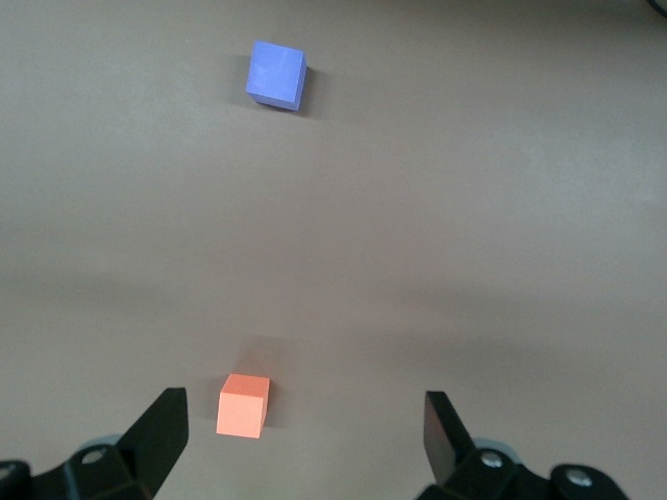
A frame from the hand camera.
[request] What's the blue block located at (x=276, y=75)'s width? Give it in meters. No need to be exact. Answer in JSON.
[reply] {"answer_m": 0.07}
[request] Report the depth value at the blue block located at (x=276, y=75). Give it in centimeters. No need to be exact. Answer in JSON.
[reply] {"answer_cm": 48}
